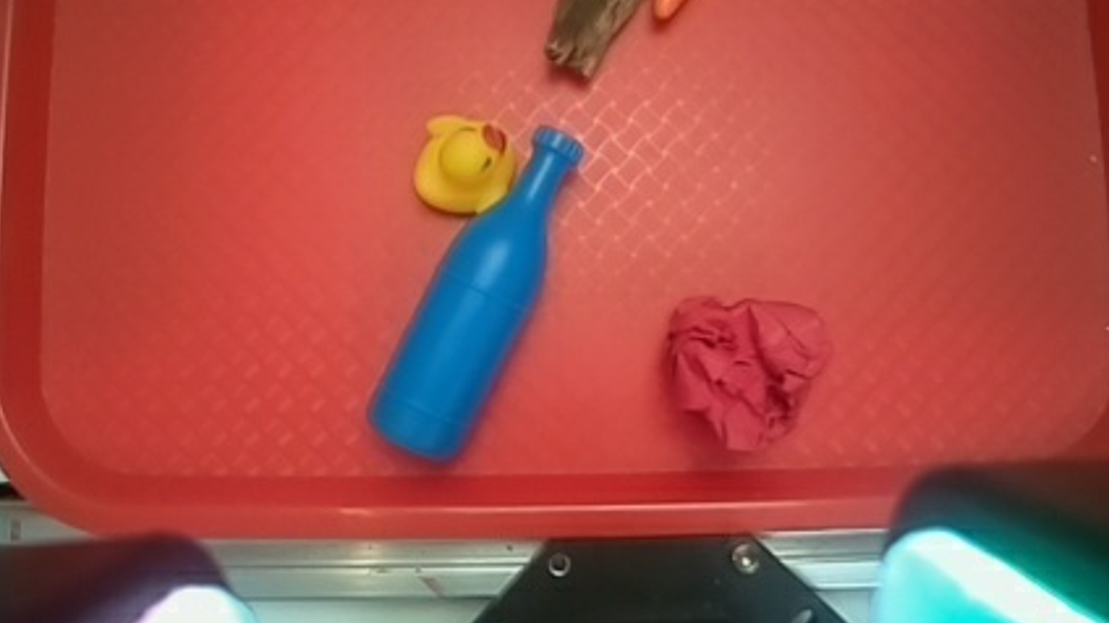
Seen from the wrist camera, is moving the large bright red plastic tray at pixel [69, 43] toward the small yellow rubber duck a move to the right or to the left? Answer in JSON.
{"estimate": "right"}
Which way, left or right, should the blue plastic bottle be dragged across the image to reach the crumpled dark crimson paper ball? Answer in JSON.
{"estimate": "right"}
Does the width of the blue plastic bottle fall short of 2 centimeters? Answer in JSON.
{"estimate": false}
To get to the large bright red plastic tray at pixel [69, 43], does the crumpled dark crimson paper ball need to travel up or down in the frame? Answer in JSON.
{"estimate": "up"}
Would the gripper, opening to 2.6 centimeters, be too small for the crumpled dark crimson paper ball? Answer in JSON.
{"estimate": true}
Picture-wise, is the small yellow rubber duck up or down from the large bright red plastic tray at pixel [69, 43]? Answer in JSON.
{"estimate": "down"}
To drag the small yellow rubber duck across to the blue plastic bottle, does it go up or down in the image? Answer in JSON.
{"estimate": "down"}
